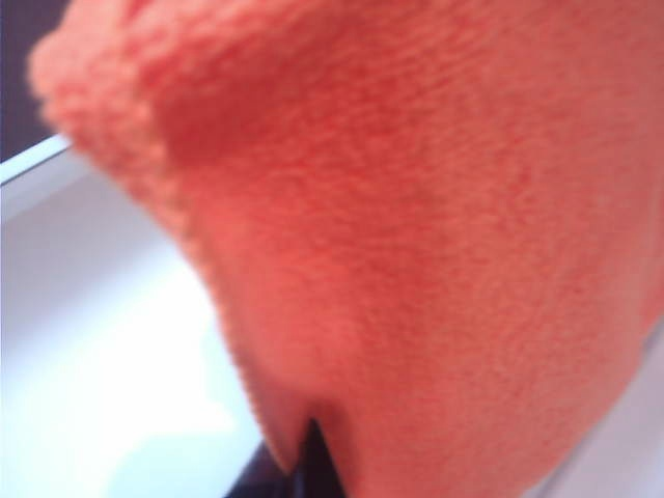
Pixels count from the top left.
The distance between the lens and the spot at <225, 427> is 23 centimetres.
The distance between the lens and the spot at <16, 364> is 25 centimetres.
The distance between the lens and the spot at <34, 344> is 26 centimetres.
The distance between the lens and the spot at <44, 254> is 29 centimetres.
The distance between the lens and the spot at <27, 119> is 30 centimetres.
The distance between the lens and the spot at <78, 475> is 22 centimetres.
